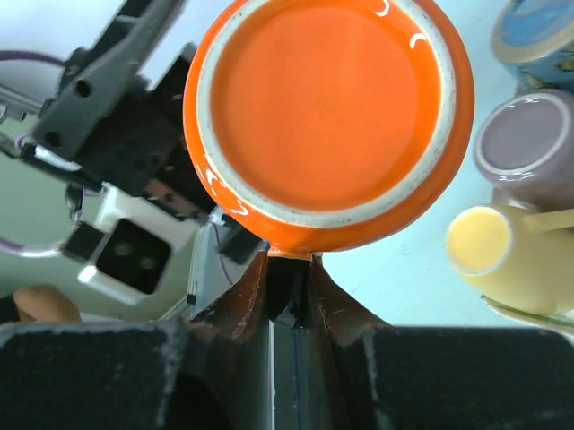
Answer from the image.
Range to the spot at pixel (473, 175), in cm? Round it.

40 cm

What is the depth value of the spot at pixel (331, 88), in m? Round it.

0.10 m

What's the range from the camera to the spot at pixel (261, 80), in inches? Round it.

4 in

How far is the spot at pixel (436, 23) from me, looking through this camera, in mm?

94 mm

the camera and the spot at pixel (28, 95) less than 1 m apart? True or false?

true

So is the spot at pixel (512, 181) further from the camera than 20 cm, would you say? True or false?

true

